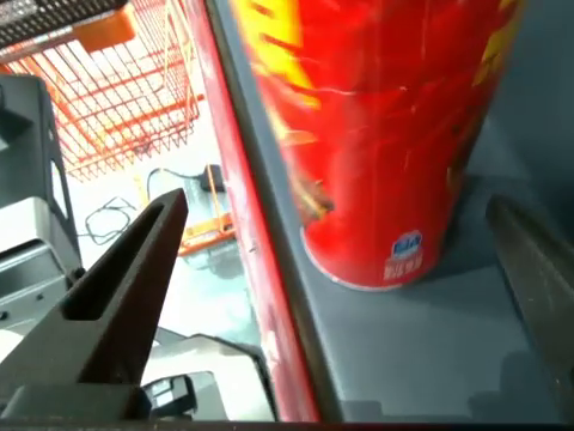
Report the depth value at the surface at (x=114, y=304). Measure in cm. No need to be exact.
8

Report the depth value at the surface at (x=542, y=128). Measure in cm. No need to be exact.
20

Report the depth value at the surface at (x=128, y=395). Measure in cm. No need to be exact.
6

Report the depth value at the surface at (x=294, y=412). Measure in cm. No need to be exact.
16

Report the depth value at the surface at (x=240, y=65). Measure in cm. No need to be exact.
28

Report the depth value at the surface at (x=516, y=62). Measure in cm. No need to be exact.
23

